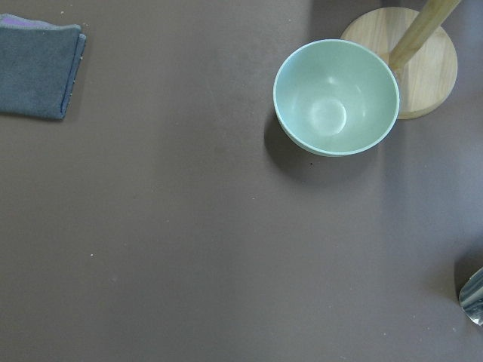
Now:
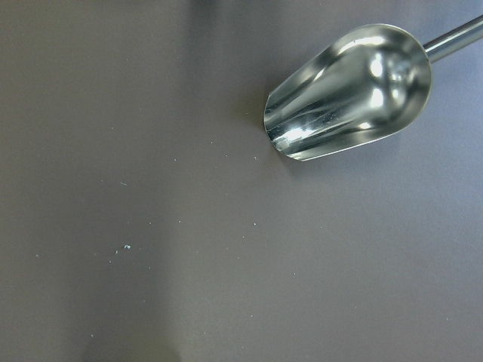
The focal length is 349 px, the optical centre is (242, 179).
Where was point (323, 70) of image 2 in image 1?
out of view
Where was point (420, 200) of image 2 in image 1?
out of view
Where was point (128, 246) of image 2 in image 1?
out of view
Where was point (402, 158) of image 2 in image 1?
out of view
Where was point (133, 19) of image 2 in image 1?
[339, 214]
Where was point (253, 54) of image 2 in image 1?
[439, 237]
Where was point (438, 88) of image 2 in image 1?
out of view
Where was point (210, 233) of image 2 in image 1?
out of view
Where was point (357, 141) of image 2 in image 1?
out of view
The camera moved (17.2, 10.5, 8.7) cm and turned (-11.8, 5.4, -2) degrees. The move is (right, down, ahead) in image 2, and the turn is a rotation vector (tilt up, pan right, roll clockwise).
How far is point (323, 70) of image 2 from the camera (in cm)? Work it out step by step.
Same point in image 1: out of view, so can't triangulate
Depth ≈ 30.6 cm
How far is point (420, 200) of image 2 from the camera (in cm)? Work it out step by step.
Same point in image 1: out of view, so can't triangulate
Depth ≈ 34.2 cm
